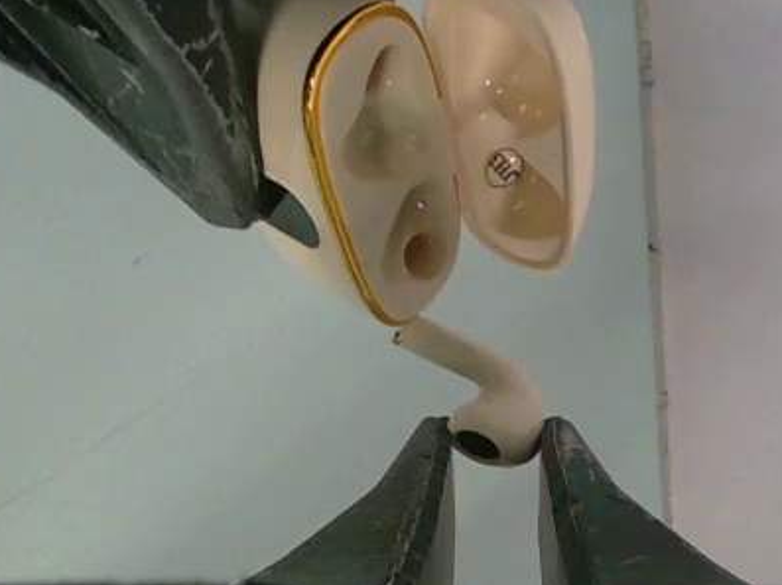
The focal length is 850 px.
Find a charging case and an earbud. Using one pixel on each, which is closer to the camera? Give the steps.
Charging case: at (422, 119), depth ≈ 11.2 cm
Earbud: at (497, 424), depth ≈ 13.3 cm
Depths: 11.2 < 13.3
Closer to the camera: charging case
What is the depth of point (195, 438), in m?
0.419
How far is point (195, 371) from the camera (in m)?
0.410
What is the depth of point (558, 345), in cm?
59.5
